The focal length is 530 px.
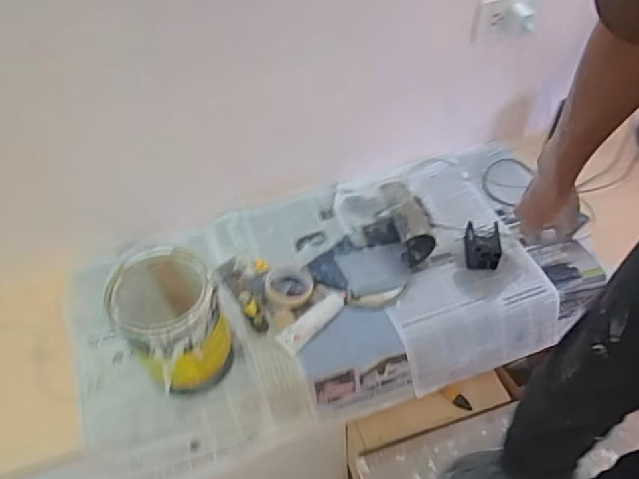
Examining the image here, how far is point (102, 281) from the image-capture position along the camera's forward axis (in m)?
1.02

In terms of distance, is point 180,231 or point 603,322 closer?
point 603,322

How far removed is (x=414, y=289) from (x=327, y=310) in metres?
0.17

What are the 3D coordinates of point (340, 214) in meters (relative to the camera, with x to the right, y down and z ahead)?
(0.045, -0.046, 1.165)

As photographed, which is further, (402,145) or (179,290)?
(402,145)

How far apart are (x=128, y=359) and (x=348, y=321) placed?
40.6 cm

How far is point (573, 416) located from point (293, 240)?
62.4 cm

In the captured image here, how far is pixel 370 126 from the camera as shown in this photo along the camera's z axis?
1163mm

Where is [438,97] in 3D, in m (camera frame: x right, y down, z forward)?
(0.244, -0.281, 1.155)

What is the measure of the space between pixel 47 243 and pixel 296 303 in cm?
49.8

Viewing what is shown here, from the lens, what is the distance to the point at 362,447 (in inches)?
43.95

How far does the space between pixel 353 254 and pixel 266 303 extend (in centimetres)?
20.5

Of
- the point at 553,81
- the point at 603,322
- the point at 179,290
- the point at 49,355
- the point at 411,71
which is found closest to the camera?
the point at 603,322

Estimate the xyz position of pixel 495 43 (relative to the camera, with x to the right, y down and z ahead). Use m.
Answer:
(0.334, -0.359, 1.081)

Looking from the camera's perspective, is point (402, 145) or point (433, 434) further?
point (402, 145)

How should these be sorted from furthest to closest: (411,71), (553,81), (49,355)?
(553,81)
(411,71)
(49,355)

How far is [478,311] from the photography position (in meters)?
1.00

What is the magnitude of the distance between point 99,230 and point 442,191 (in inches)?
28.26

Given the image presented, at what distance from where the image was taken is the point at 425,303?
1.00m

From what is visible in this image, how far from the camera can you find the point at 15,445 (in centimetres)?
87.2

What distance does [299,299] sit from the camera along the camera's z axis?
1.01 metres

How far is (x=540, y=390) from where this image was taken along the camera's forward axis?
696mm

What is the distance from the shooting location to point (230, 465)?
90.0 cm
